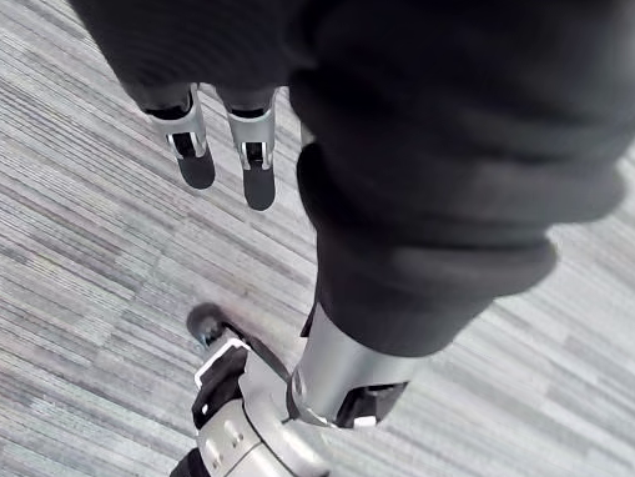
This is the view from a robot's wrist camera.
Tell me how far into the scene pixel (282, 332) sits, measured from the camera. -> 23.3in.
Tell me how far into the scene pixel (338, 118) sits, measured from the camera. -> 2.7in.
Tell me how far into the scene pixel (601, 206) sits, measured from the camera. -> 3.2in.
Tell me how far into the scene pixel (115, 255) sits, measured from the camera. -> 21.4in.
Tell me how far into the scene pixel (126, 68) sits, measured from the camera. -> 3.8in.
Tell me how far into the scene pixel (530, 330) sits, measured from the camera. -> 28.4in.
